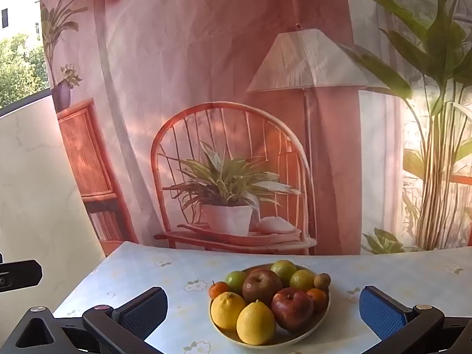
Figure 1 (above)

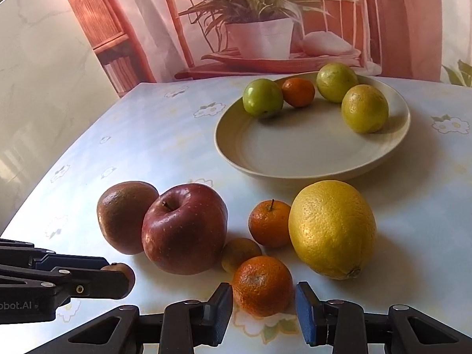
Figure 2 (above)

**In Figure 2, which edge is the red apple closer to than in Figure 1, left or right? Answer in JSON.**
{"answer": "left"}

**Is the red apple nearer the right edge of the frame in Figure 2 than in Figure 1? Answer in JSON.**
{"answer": "no"}

